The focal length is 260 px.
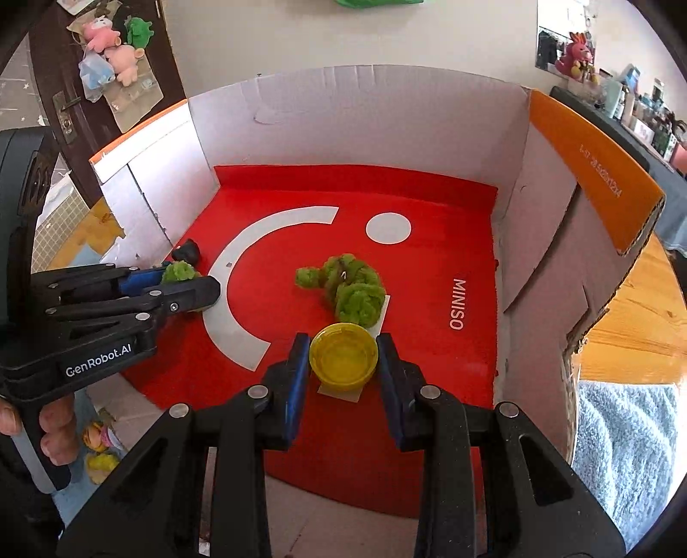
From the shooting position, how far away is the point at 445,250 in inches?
6.53

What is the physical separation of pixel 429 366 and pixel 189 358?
0.13 meters

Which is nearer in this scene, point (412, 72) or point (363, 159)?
point (412, 72)

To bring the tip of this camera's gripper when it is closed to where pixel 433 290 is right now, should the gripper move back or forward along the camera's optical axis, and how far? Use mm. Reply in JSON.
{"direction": "forward", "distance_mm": 19}

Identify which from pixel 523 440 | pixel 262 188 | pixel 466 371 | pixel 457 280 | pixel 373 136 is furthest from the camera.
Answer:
pixel 262 188

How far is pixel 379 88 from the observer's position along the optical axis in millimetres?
144

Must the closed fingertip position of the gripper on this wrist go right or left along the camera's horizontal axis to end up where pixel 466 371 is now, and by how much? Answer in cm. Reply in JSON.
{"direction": "right", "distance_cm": 6.0}

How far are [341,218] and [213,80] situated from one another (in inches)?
57.12

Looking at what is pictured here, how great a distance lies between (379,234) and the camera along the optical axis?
0.601 ft

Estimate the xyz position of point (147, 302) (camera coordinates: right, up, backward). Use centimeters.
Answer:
(-9.0, -1.3, -9.8)

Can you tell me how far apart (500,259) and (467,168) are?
6.7cm

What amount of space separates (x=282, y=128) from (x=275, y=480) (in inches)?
9.06

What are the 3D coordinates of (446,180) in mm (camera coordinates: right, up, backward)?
(77, 68, -174)

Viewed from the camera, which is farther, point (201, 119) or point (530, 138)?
point (201, 119)

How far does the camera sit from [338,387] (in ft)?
0.35

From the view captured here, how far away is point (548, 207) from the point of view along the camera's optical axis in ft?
0.32

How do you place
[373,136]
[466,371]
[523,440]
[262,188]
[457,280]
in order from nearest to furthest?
[523,440] < [466,371] < [457,280] < [373,136] < [262,188]

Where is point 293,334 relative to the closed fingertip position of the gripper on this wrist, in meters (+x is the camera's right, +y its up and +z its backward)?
(-0.027, 0.003, -0.012)

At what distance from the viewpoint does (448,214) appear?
0.609 feet

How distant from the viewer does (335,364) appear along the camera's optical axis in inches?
4.40

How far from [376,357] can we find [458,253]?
0.321 feet

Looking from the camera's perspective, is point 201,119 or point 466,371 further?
point 201,119

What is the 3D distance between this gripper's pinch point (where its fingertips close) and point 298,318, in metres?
0.03

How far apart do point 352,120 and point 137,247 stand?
19.9cm

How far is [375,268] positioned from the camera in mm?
164

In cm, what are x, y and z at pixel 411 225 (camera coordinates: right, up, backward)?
(5.0, 3.4, -18.3)

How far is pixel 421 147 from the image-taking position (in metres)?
0.17
